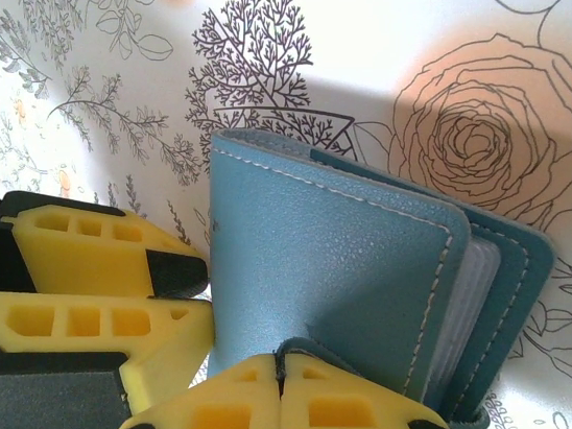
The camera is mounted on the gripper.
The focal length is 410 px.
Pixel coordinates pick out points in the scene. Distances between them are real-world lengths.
Euclidean distance the point at (185, 93) to the point at (208, 236): 5 cm
the point at (386, 138) distance from lens: 9 cm
camera-nearest of the point at (185, 93) and the point at (451, 343): The point at (451, 343)
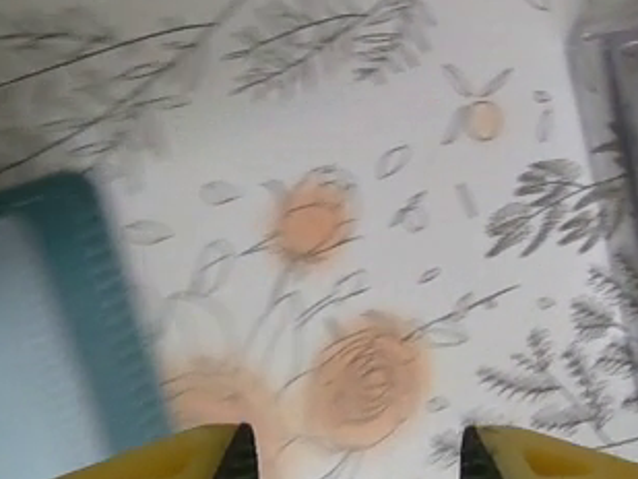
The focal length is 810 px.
Euclidean distance the point at (93, 236) to the point at (411, 126): 7 cm
the point at (217, 238) distance from lens: 16 cm
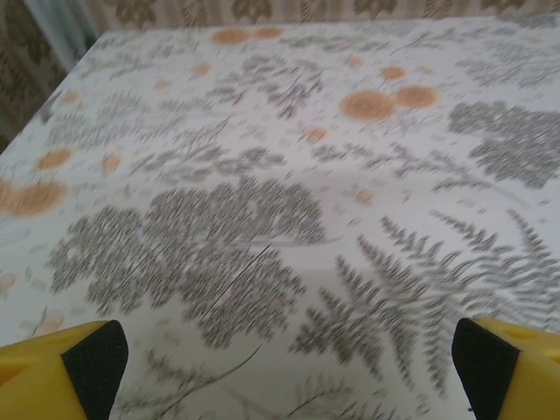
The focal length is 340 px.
Euclidean distance the point at (220, 292) to the point at (98, 255): 8 cm
the point at (220, 292) distance from lens: 17 cm
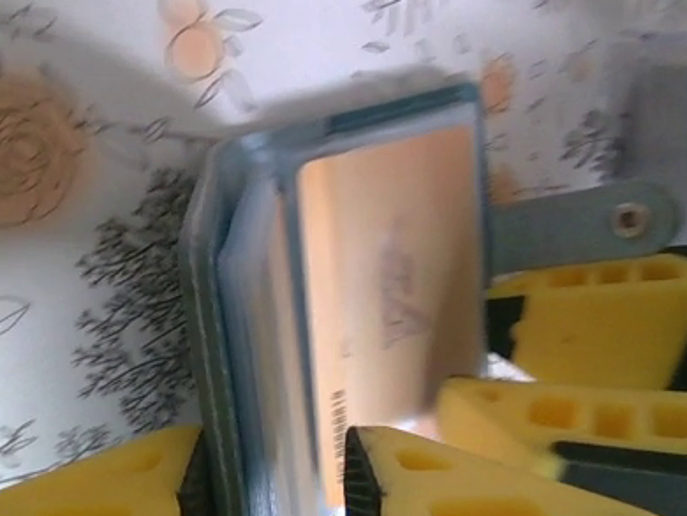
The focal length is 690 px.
Euclidean distance the point at (450, 233) to the point at (180, 411): 8 cm
the point at (180, 411) distance from lens: 15 cm
